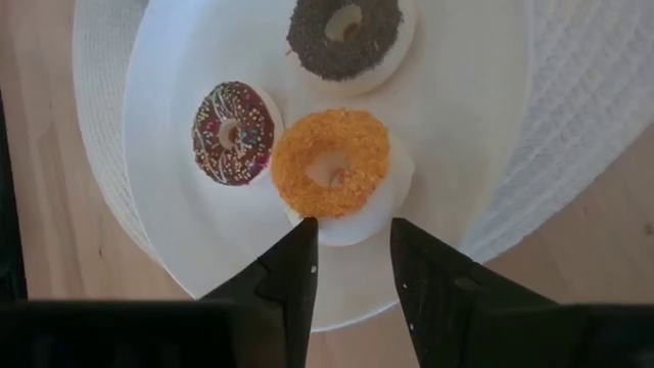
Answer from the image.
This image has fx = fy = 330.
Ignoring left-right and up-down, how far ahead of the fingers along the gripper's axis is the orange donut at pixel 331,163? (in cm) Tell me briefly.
Approximately 1.8 centimetres.
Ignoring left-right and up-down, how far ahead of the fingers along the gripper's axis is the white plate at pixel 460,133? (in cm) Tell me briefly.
Approximately 1.5 centimetres.
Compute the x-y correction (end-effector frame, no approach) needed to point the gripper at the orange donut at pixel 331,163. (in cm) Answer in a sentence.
The move is 0.9 centimetres to the left and 2.0 centimetres up.
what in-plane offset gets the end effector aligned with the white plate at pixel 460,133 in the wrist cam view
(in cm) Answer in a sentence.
Move the gripper 3.5 centimetres to the right and 3.2 centimetres up.
